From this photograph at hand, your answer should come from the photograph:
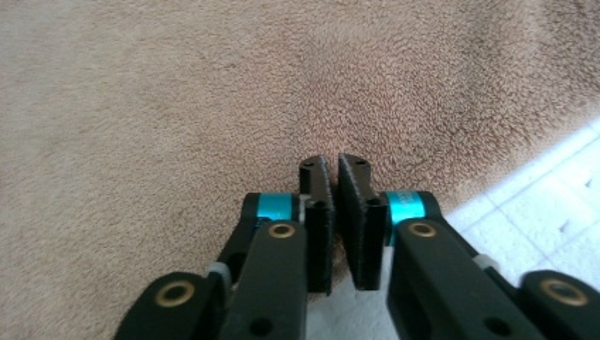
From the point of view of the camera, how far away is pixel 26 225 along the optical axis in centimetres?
12.6

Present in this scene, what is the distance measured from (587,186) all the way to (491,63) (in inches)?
2.29

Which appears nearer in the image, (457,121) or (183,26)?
(457,121)

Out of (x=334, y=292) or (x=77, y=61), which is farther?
(x=77, y=61)

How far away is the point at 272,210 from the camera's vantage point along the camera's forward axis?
0.08 metres

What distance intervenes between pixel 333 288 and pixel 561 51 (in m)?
0.13

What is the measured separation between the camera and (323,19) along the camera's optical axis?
151mm

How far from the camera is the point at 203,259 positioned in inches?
3.61

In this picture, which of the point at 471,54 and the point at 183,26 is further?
the point at 183,26

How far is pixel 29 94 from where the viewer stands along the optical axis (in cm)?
15.9

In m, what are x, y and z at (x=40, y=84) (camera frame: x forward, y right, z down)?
(0.161, -0.137, -0.045)

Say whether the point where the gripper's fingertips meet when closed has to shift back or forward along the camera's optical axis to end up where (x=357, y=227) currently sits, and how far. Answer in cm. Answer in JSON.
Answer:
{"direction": "back", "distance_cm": 3.3}

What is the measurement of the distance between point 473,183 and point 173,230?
0.11 meters

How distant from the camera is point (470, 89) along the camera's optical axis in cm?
12.3

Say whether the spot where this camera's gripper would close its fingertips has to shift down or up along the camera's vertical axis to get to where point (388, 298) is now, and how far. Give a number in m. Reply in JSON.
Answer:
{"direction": "down", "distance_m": 0.025}

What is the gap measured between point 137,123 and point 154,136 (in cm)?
1.3

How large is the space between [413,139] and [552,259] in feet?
0.19

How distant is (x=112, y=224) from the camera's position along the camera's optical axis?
12.1 cm

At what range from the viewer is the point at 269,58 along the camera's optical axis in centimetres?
14.5

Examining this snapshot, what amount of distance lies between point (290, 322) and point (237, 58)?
0.13 m

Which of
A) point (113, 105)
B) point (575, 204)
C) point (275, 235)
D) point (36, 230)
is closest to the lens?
point (275, 235)

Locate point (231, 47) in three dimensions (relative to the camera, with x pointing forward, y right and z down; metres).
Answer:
(0.152, -0.034, -0.061)

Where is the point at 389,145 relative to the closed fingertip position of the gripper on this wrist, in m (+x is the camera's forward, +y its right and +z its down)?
(0.003, 0.025, -0.016)

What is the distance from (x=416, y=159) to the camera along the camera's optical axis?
0.11 m

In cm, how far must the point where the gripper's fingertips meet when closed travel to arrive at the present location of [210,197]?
4.4

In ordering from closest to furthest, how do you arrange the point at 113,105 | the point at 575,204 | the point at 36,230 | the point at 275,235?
the point at 275,235 < the point at 575,204 < the point at 36,230 < the point at 113,105

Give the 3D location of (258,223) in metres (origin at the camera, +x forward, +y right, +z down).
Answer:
(0.079, -0.011, 0.014)
